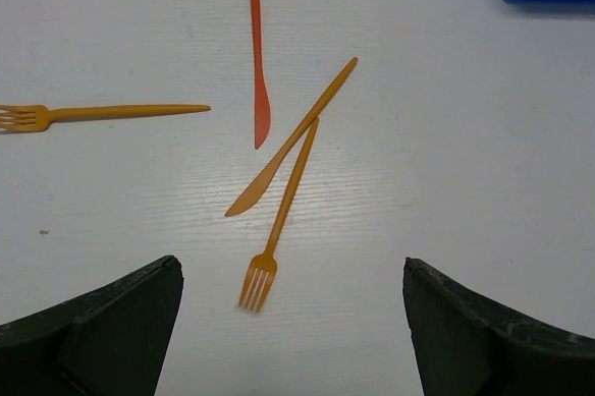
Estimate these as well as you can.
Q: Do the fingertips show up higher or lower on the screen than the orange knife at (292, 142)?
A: Lower
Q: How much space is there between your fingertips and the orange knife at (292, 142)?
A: Roughly 22.2cm
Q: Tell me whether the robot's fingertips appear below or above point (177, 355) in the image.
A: Above
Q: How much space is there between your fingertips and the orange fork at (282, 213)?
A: Roughly 19.3cm
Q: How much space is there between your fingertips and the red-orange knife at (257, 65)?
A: Roughly 26.7cm
